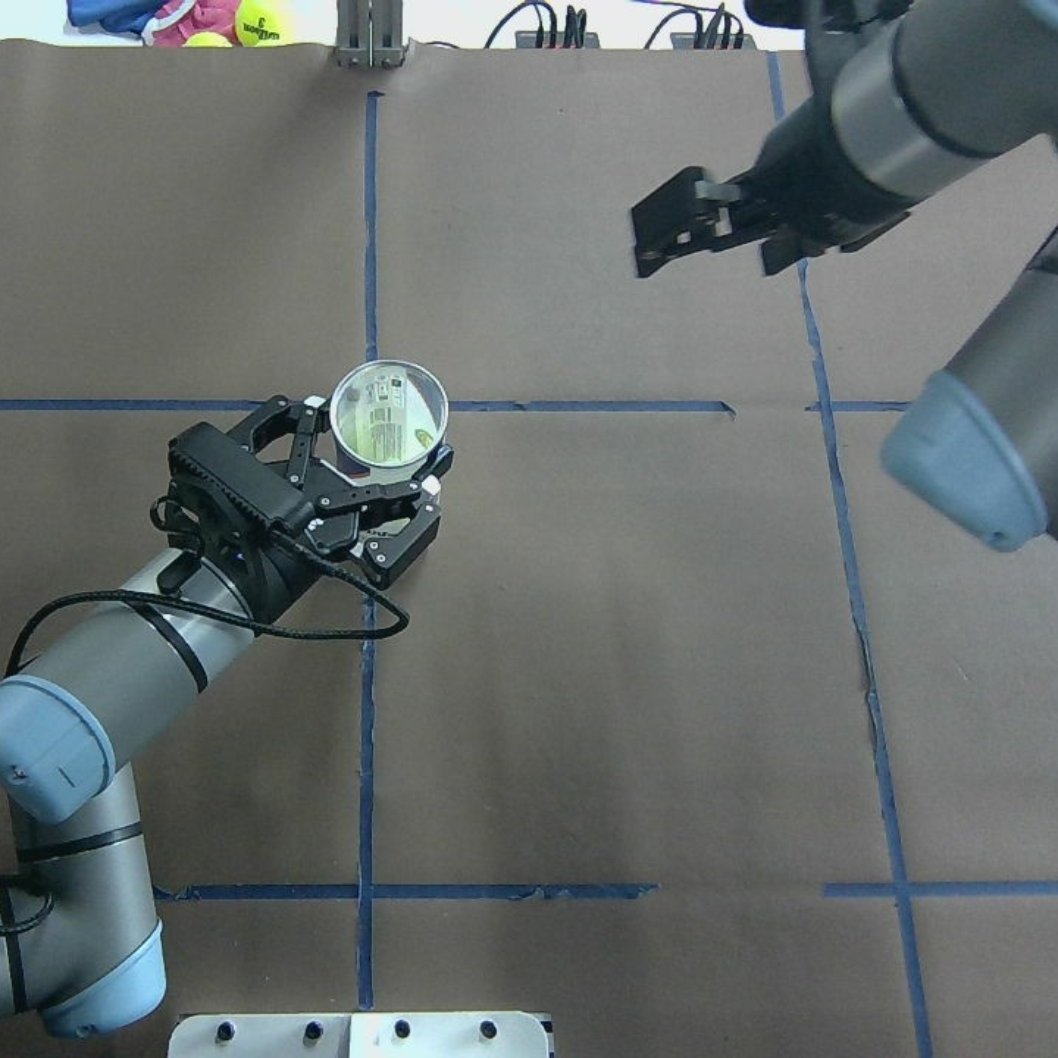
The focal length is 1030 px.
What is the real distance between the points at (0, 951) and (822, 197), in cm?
59.2
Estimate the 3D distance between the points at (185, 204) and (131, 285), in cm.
10.1
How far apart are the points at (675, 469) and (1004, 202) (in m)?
0.441
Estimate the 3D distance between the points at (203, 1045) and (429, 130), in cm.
82.0
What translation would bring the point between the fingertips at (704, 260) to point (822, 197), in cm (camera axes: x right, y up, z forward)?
1.2, -0.9, -15.4
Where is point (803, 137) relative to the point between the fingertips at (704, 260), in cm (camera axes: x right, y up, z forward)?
0.1, 2.0, -15.7
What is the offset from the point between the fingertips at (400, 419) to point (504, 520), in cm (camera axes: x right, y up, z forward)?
8.8, -6.7, 17.0
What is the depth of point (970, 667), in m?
0.820
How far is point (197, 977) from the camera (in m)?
0.734
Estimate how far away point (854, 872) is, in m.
0.762
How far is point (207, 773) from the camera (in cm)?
78.7
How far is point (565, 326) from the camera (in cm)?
92.9
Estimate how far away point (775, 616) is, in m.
0.832
